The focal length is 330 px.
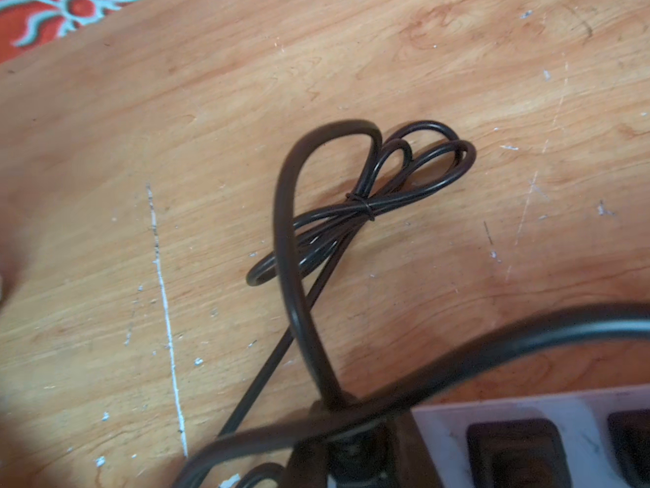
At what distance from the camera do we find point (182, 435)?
157mm

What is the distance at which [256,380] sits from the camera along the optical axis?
0.149 m

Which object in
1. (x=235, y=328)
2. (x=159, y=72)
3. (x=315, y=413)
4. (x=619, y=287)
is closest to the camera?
(x=315, y=413)

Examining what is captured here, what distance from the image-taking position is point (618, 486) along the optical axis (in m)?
0.093

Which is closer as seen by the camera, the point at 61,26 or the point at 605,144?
the point at 605,144

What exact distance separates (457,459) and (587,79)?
16.4 cm

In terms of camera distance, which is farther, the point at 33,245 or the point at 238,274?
the point at 33,245

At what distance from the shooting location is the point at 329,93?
0.189 m

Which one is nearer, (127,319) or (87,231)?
(127,319)

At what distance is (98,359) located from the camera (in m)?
0.185

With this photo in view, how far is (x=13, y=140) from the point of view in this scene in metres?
0.271

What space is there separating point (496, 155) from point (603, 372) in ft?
0.300

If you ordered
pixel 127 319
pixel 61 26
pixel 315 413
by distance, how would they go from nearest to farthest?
pixel 315 413, pixel 127 319, pixel 61 26

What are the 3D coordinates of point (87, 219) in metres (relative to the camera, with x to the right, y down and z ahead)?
(-0.143, -0.015, 0.219)

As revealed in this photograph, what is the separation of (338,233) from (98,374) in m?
0.139

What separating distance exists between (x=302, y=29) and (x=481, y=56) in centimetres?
11.5

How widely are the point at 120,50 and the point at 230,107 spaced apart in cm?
12.9

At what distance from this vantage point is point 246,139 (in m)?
0.198

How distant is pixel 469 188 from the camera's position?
145mm

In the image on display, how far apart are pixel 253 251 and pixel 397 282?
75 millimetres

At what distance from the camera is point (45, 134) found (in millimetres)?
261

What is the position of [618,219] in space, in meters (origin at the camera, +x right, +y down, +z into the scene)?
(0.119, -0.009, 0.122)

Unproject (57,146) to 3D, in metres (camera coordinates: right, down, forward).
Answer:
(-0.186, -0.065, 0.252)
